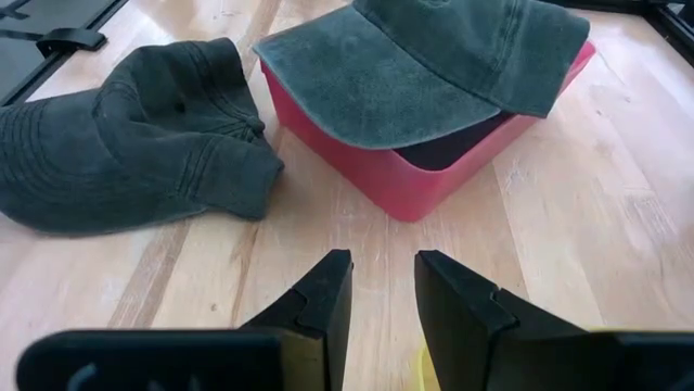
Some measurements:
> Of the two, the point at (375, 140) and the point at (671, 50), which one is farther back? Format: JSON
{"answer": "point at (671, 50)"}
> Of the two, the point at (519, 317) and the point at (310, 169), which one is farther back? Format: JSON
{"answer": "point at (310, 169)"}
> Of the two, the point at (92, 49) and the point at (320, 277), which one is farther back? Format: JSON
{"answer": "point at (92, 49)"}
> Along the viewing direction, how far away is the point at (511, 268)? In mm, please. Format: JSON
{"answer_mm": 246}
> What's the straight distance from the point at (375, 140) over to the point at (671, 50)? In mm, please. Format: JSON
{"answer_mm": 523}
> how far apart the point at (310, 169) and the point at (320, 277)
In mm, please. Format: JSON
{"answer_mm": 213}
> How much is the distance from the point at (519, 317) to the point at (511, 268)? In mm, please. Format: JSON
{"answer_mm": 202}
